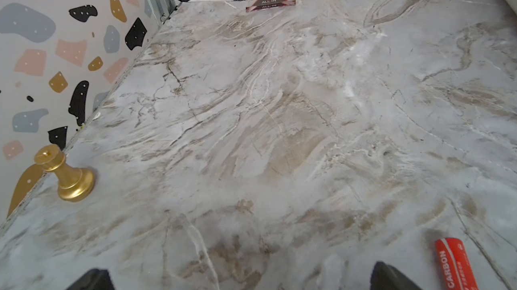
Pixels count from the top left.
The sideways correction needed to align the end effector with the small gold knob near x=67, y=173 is 5.5 in left.
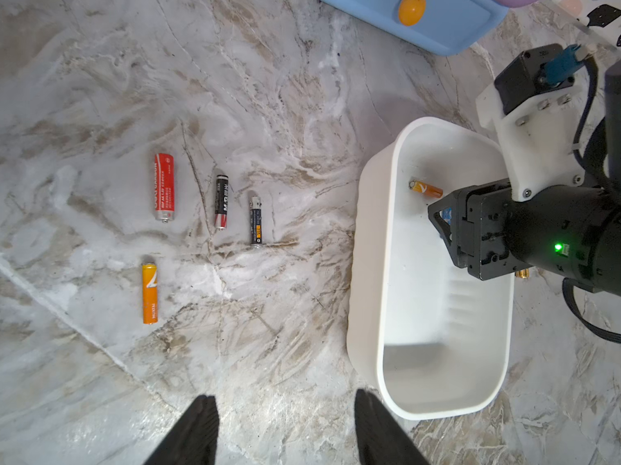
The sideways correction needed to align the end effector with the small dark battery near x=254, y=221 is 1.1 in left.
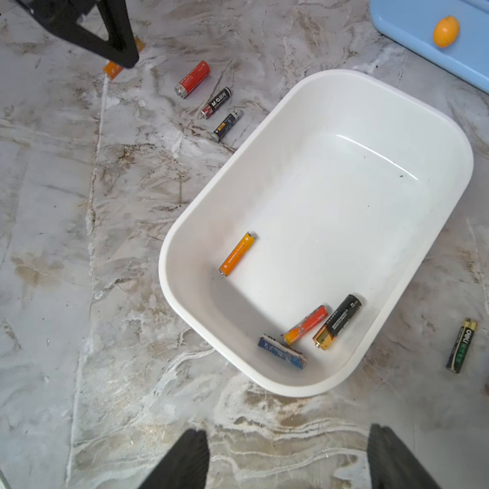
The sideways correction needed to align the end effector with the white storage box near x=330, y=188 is 1.5 in right.
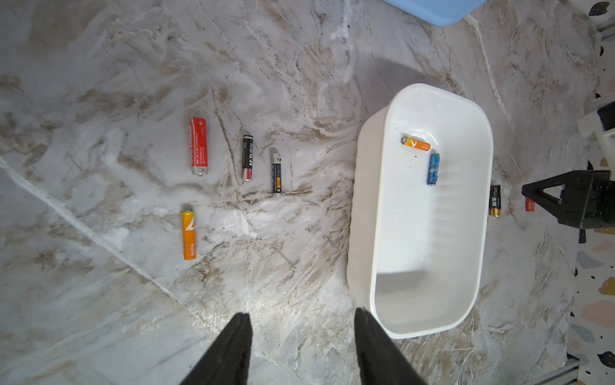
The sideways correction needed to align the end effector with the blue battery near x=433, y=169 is 7.1 in right.
